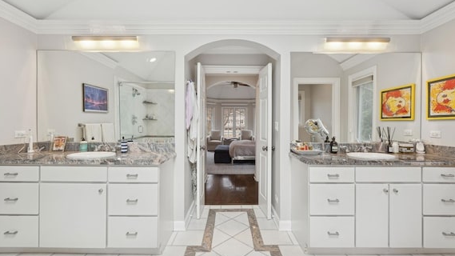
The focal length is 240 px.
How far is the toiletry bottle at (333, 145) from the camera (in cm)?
272.4
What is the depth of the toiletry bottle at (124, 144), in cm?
265.6
